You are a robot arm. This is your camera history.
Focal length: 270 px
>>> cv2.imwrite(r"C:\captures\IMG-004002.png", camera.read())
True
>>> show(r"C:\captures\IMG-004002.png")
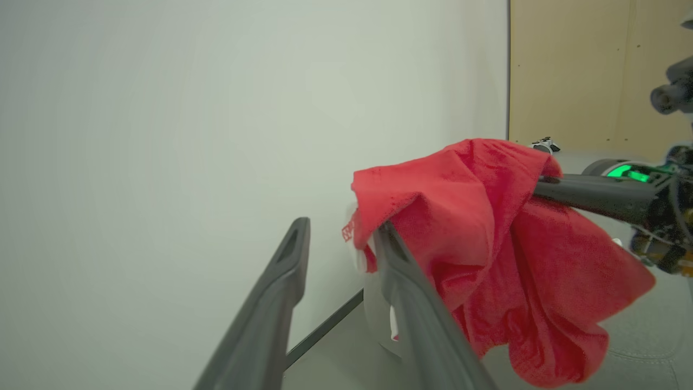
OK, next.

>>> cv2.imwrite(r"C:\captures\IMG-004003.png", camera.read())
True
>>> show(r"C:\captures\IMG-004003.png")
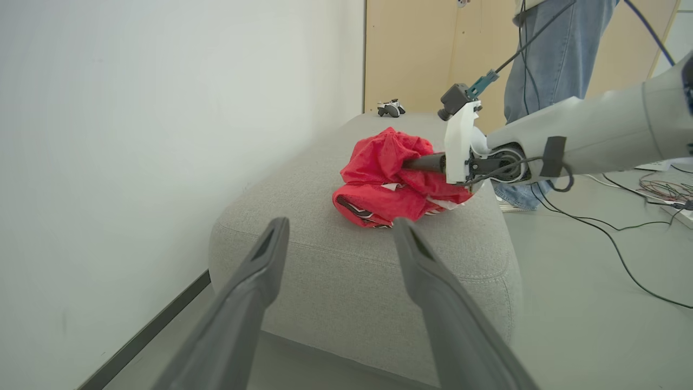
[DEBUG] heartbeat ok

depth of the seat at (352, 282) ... 428 millimetres
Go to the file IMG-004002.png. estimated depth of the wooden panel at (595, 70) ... 1516 millimetres
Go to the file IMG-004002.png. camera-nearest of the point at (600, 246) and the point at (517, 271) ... The point at (600, 246)
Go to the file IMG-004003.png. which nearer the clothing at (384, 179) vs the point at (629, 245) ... The clothing at (384, 179)
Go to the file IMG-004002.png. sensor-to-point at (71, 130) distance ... 449 millimetres
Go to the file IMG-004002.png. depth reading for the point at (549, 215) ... 192 millimetres
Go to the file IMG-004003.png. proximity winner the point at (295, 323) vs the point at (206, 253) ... The point at (295, 323)
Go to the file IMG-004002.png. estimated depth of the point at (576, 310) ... 185 millimetres
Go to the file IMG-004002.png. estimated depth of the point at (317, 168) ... 823 millimetres
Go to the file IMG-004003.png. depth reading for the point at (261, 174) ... 1035 millimetres
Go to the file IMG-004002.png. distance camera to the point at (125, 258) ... 534 millimetres
